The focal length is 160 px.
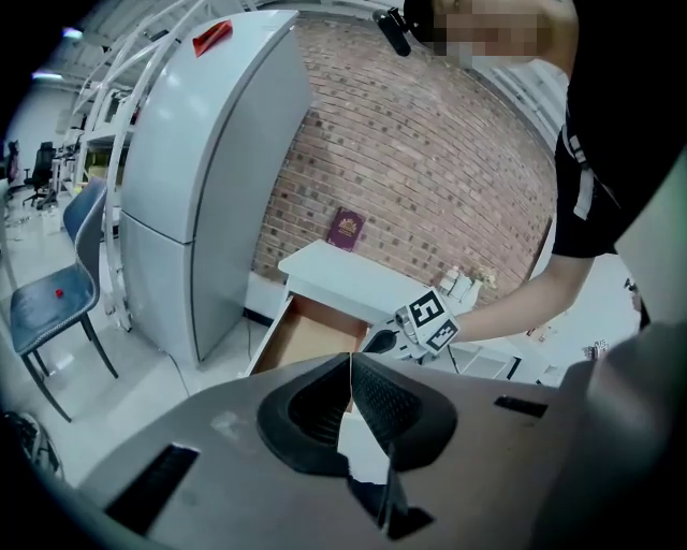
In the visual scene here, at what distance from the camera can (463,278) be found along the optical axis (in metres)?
0.95

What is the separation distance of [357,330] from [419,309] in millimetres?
345

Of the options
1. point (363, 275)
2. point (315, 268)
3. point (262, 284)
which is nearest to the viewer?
point (315, 268)

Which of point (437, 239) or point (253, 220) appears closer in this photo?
point (253, 220)

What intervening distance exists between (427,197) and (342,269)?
71.6 centimetres

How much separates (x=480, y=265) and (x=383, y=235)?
0.78 m

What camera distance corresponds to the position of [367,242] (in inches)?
37.56

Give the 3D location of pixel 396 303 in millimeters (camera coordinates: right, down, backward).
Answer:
(158, 91, -506)

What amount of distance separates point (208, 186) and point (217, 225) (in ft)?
0.52

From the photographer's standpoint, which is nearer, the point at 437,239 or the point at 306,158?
the point at 306,158

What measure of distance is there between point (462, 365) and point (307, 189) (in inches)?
47.18

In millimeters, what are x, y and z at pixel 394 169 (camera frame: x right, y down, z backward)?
(269, -603, -813)

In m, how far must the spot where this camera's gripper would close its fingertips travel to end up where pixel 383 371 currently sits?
0.04

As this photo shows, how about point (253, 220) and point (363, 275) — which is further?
point (253, 220)

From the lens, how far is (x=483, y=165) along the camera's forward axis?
776 millimetres

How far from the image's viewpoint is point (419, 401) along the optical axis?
4.9cm

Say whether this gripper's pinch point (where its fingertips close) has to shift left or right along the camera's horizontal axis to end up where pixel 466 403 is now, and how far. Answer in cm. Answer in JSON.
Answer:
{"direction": "right", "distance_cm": 3.4}

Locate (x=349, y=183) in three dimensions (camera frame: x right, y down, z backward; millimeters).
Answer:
(12, -516, -843)

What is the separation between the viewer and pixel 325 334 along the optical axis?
1.859 ft

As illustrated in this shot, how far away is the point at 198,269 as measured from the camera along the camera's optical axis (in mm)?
467

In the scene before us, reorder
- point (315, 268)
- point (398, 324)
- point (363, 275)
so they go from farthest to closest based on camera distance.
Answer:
point (363, 275)
point (315, 268)
point (398, 324)

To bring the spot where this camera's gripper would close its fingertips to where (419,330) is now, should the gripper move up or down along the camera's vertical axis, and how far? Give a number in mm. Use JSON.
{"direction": "down", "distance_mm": 35}

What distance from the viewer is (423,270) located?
3.329 feet

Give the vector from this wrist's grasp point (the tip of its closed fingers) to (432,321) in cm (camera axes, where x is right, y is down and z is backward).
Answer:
(12.5, 2.0, -12.4)

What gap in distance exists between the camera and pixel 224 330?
823mm

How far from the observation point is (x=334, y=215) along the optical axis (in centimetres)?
90.1
